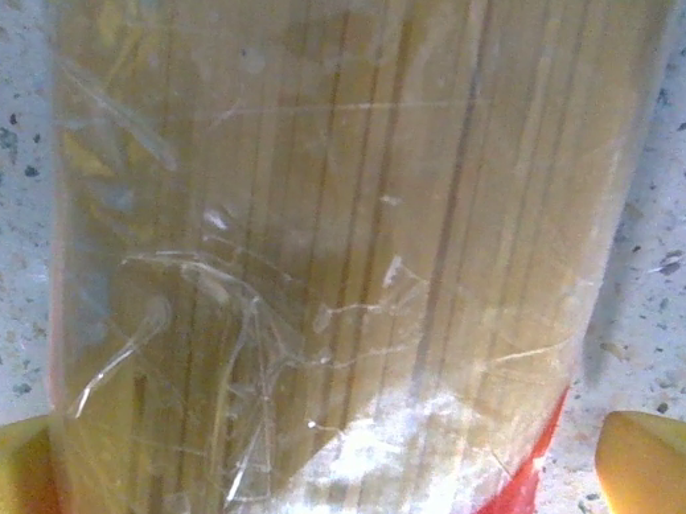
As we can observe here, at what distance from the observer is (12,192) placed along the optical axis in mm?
86

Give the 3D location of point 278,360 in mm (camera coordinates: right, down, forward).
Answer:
(-9, 15, 74)

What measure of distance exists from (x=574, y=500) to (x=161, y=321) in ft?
0.28

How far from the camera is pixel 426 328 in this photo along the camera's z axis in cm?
7.6

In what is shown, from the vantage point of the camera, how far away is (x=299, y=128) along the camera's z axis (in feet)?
0.22

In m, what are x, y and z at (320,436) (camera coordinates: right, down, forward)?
(-0.003, 0.027, 0.077)

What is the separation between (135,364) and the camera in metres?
0.07

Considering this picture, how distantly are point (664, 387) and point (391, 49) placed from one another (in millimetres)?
77

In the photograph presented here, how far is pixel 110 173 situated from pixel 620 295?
0.277ft

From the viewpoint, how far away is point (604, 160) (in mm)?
77

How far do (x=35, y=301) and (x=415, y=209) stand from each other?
0.229 ft

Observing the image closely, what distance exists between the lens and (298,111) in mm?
68

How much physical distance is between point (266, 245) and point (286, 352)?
0.02m

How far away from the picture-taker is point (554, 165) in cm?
7.4

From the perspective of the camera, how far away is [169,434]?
0.07 metres

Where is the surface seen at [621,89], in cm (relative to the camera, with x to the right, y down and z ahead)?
(4.0, -2.4, 7.5)

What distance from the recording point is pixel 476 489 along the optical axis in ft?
0.28

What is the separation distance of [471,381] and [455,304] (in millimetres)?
13

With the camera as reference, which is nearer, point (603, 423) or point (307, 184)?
point (307, 184)

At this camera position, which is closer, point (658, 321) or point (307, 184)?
point (307, 184)
